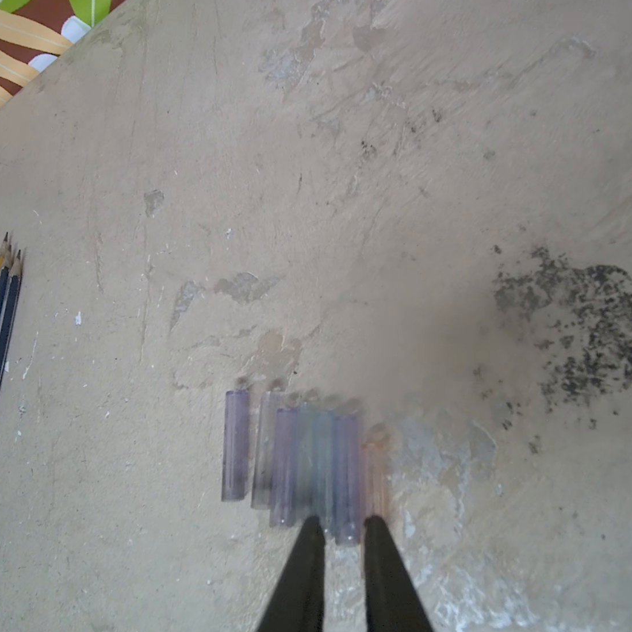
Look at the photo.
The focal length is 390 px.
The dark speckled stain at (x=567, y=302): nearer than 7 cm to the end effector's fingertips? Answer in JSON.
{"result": false}
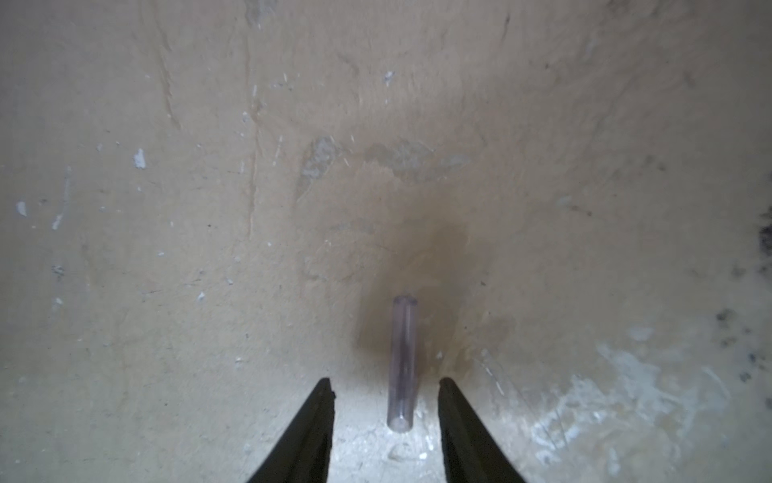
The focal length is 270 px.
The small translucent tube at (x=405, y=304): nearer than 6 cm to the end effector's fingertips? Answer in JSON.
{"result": true}
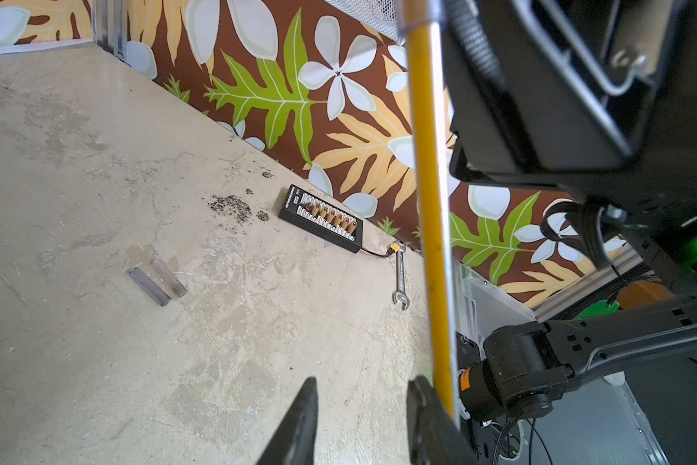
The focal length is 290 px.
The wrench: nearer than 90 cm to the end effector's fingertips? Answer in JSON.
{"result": true}
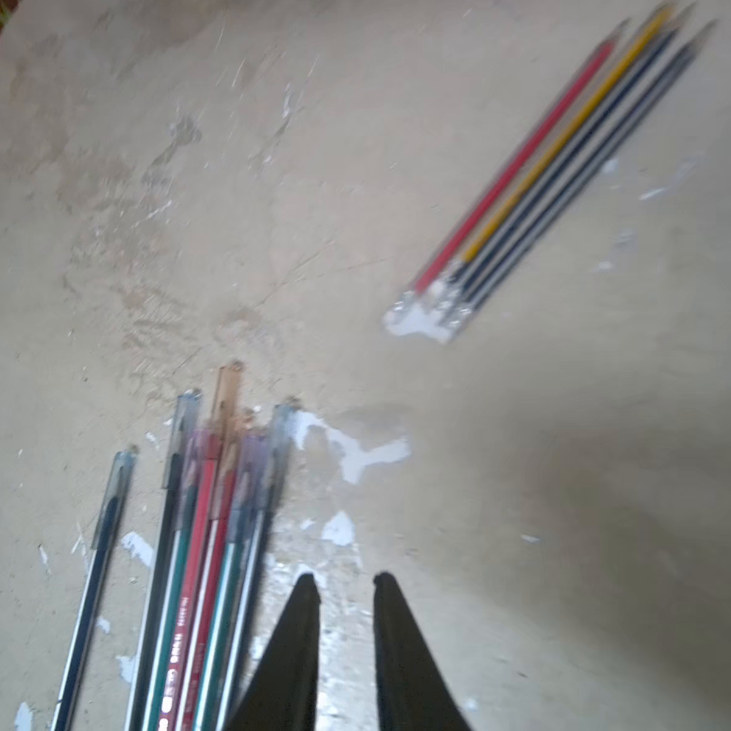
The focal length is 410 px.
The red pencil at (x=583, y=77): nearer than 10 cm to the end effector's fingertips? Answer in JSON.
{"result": false}
